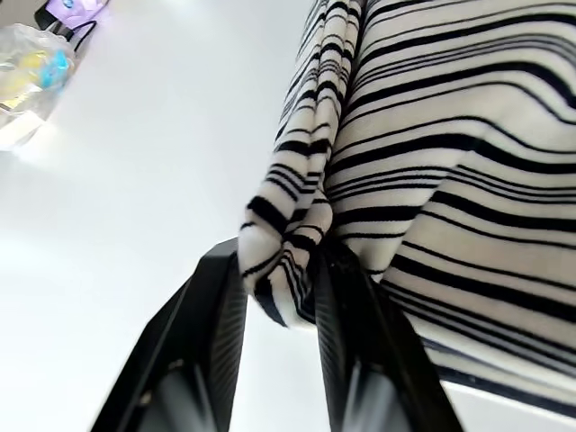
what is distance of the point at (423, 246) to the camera about 8.1 cm
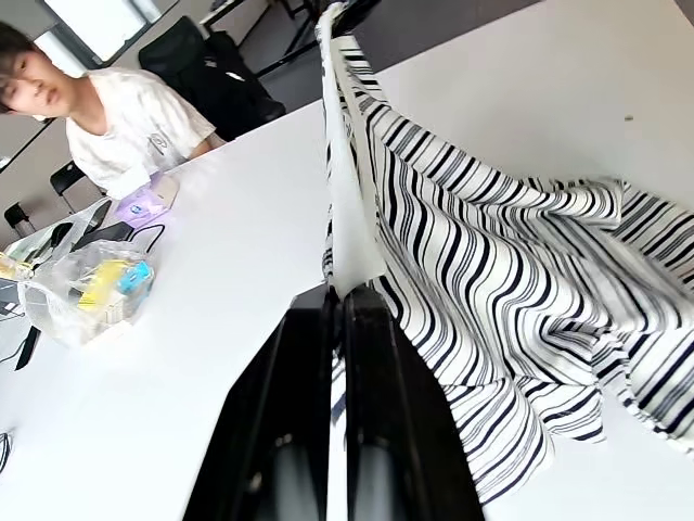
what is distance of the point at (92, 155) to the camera about 95.2 cm
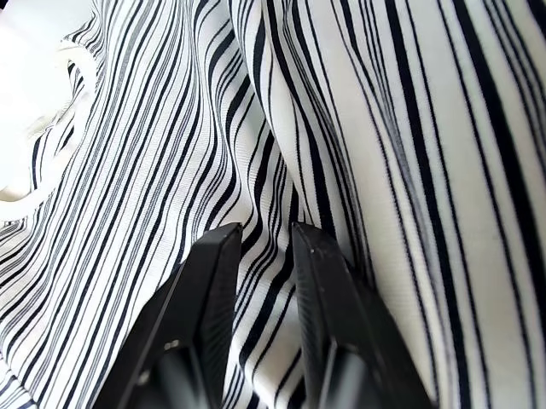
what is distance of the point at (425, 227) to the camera about 6.8 cm
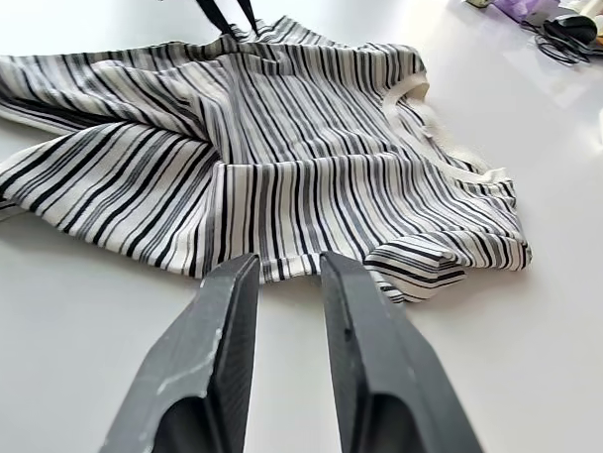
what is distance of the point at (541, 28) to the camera about 69.5 cm
